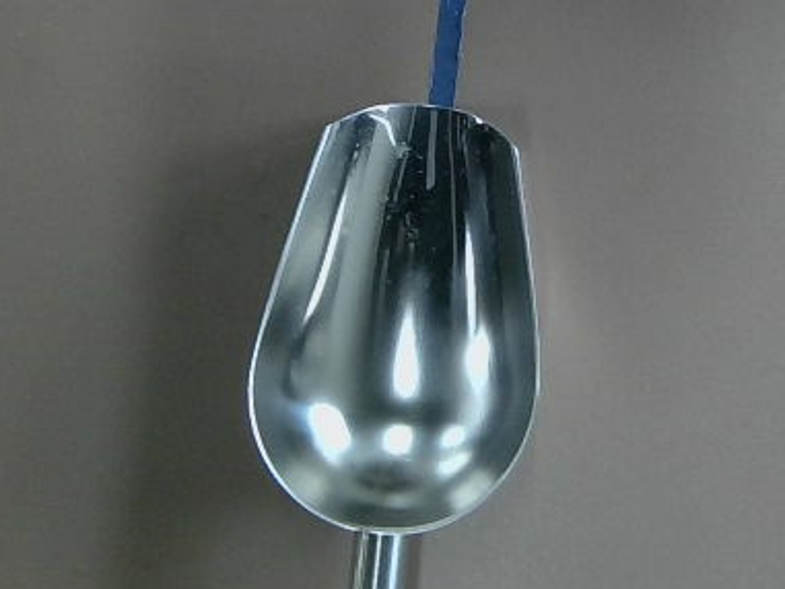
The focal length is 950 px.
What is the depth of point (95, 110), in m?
0.36
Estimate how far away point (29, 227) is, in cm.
36.5
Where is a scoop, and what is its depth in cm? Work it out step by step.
Position in the image: (394, 365)
Edges: (250, 382), (536, 382)
Size in the image = 536 - 250 = 286 px
True size ≈ 9.8 cm
Distance = focal length × true size / size in the image = 950 × 9.8 / 286 = 32.6 cm
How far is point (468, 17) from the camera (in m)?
0.36
